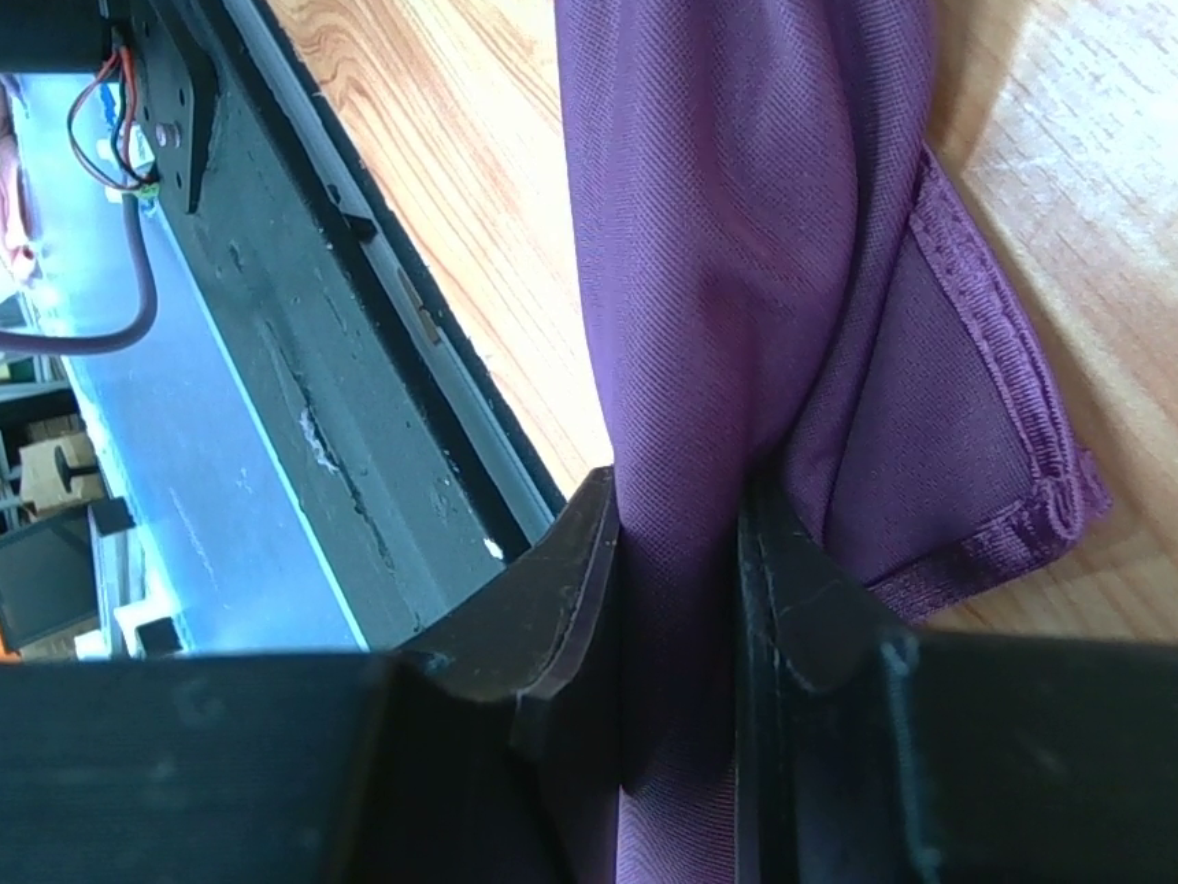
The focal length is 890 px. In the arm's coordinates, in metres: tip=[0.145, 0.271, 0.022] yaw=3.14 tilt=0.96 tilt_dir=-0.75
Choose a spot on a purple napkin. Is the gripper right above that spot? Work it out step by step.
Purple napkin: pixel (808, 330)
Spot straight below the gripper: (735, 465)
Gap right in the image: about 0.027 m
Gap up in the image: about 0.032 m
Image right, in the arm's axes = (cos(yaw), sin(yaw)) = (cos(3.14), sin(3.14)) = (-1.000, 0.002)
Image up, in the arm's axes = (-sin(yaw), cos(yaw)) = (-0.002, -1.000)
Move = gap right * image right + gap up * image up = 0.027 * (-1.000, 0.002) + 0.032 * (-0.002, -1.000) = (-0.027, -0.032) m
Target = tip + move = (0.145, 0.271) + (-0.027, -0.032) = (0.118, 0.239) m
Length of the move = sqrt((-0.027)^2 + (-0.032)^2) = 0.042 m
Lined up (within 0.02 m)? 0.042 >= 0.02, so no
